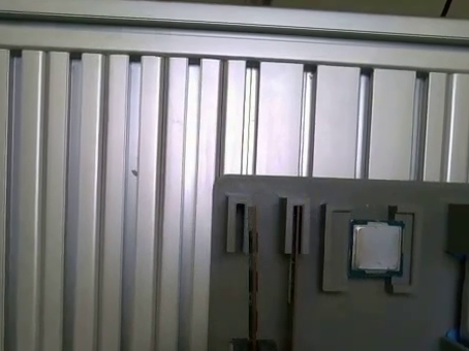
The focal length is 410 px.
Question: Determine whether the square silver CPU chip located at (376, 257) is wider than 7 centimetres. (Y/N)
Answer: N

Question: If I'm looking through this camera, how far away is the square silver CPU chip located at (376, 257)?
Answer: 26.6 centimetres

